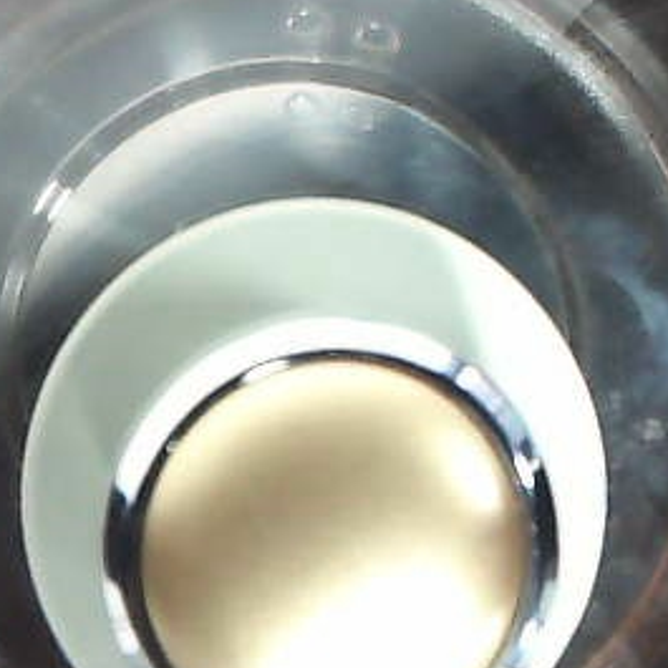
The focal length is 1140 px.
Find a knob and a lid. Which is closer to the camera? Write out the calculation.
Knob: pixel (331, 555), depth ≈ 11.1 cm
Lid: pixel (240, 74), depth ≈ 26.7 cm
Comparison: 11.1 < 26.7
Closer to the camera: knob
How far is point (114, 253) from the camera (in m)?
0.27
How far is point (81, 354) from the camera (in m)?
0.13
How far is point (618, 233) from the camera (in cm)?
26.4
